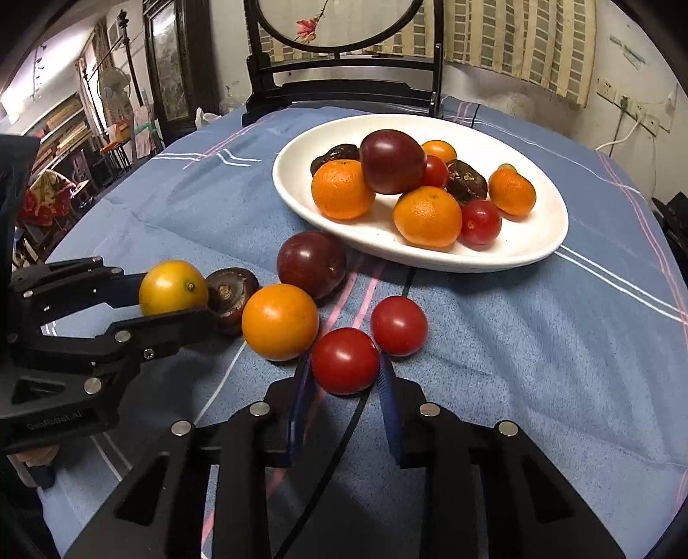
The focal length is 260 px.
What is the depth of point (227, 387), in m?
0.12
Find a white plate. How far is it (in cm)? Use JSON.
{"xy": [524, 241], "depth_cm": 16.1}
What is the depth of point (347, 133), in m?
0.26
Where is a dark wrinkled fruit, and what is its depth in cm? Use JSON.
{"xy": [467, 185], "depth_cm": 16.7}
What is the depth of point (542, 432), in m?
0.09
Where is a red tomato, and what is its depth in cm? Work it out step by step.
Location: (345, 365)
Endpoints: (333, 330), (356, 392)
Size in pixels = √((356 - 333)² + (392 - 330)²) = 66 px
True size ≈ 2.8 cm
Depth = focal length × true size / size in pixels = 260 × 2.8 / 66 = 11.0 cm
